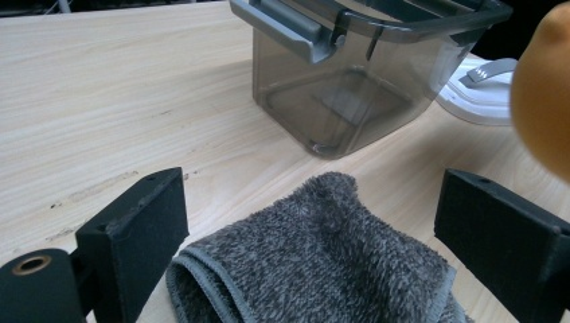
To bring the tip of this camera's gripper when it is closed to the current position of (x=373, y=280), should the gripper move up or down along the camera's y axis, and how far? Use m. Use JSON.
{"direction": "down", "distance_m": 0.052}

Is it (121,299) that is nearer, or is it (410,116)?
(121,299)

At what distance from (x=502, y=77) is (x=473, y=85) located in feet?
0.259

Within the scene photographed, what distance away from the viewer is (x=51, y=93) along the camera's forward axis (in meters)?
0.269

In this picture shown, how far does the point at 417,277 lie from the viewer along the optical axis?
0.453 feet

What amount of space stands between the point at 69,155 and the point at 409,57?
271mm

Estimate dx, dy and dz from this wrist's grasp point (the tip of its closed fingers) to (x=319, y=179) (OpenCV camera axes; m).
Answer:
(0.016, 0.006, 0.107)

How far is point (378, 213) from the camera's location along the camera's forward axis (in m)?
0.237

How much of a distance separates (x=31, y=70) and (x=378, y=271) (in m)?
0.361

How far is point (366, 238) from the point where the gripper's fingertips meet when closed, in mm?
64

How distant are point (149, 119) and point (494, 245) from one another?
27.0 centimetres

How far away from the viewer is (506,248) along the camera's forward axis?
7.1 cm

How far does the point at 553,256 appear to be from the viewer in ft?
0.208

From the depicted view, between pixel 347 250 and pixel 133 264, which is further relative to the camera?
pixel 347 250

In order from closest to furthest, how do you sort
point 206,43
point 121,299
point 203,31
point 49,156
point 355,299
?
point 121,299 → point 355,299 → point 49,156 → point 206,43 → point 203,31

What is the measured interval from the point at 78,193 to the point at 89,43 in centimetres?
23.3

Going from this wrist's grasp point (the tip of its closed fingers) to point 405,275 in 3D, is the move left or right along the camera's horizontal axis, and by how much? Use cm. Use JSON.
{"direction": "right", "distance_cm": 4.7}

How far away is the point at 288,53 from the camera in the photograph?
0.240 meters

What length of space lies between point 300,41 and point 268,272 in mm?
142

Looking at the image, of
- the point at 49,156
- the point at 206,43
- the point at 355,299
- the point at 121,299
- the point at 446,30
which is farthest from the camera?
the point at 206,43

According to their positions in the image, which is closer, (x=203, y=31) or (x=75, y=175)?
(x=75, y=175)

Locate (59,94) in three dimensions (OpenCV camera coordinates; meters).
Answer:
(-0.210, -0.062, 0.269)

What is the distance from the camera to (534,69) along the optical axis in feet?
0.501

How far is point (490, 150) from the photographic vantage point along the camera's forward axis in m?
0.333

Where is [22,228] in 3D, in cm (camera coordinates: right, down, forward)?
(-16.1, 4.1, 17.8)

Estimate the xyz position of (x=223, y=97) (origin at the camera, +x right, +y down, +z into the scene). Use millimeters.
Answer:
(-66, -69, 312)

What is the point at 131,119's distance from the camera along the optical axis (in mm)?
263
